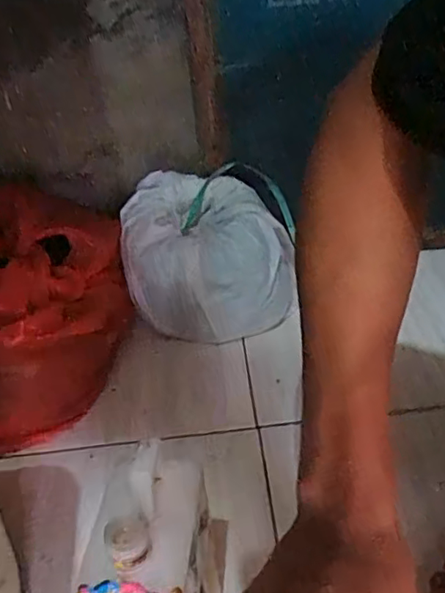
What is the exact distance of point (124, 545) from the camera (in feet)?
0.990

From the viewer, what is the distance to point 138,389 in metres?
0.691

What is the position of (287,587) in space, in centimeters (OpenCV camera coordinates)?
(3.0, 13.6, 26.2)

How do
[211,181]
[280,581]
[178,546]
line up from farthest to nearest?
[211,181] > [178,546] > [280,581]

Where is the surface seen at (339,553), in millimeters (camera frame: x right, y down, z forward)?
(54, 118, 257)

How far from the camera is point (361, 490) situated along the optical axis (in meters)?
0.271

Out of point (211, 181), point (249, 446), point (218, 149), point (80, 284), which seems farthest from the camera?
point (218, 149)

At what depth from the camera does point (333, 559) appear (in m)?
0.257

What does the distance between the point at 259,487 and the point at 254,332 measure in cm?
23.0

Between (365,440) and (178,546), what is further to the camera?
(178,546)

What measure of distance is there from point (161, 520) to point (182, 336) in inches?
15.85

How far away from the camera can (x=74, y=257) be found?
2.248 ft

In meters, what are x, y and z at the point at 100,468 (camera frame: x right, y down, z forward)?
(-0.134, 0.188, 0.624)

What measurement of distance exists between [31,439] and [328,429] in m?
0.442

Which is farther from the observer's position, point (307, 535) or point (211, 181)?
point (211, 181)

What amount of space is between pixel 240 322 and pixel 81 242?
21.8 centimetres

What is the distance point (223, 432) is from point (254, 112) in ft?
1.485

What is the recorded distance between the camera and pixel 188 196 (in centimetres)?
75.9

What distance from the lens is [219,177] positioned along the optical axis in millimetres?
770

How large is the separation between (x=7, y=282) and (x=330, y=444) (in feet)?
1.455

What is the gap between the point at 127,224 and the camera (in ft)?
2.368

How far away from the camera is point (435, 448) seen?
590 millimetres

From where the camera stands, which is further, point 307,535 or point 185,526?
point 185,526
